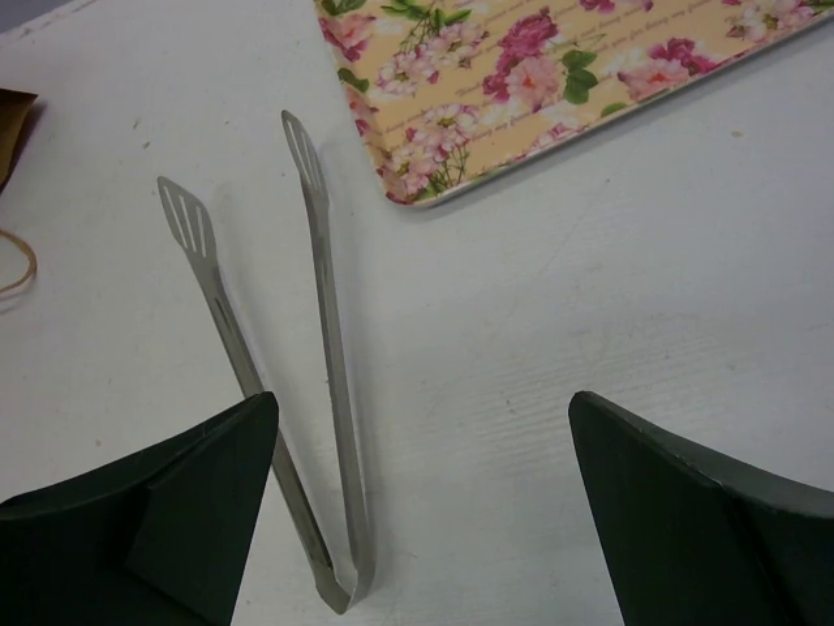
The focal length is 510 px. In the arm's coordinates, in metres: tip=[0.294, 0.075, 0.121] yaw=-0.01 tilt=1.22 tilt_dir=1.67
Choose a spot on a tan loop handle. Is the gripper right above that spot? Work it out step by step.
Tan loop handle: at (16, 240)
Where the gripper would land: (495, 427)
Gap right in the picture ≈ -0.374 m
Gap up in the picture ≈ 0.159 m
Picture right, in the arm's axes = (cos(yaw), sin(yaw)) = (cos(-0.01), sin(-0.01)) = (1.000, -0.010)
Picture up, in the arm's axes = (-sin(yaw), cos(yaw)) = (0.010, 1.000)
Move = gap right · picture right + gap up · picture up = -0.374 · (1.000, -0.010) + 0.159 · (0.010, 1.000) = (-0.372, 0.163) m
Target = tip + move = (0.294, 0.075) + (-0.372, 0.163) = (-0.078, 0.238) m
Length of the move = √((-0.372)² + 0.163²) = 0.406 m
Lined up (within 0.02 m)? 0.406 ≥ 0.02, so no
